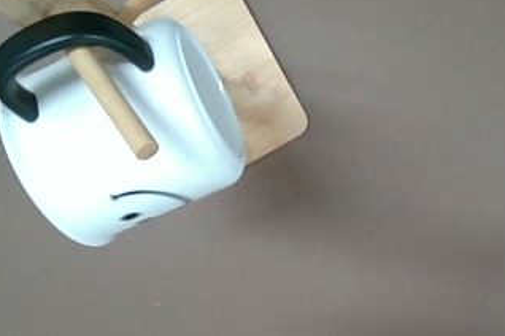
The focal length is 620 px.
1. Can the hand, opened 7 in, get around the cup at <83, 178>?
Yep.
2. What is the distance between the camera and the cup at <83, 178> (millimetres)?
About 274 mm from the camera.
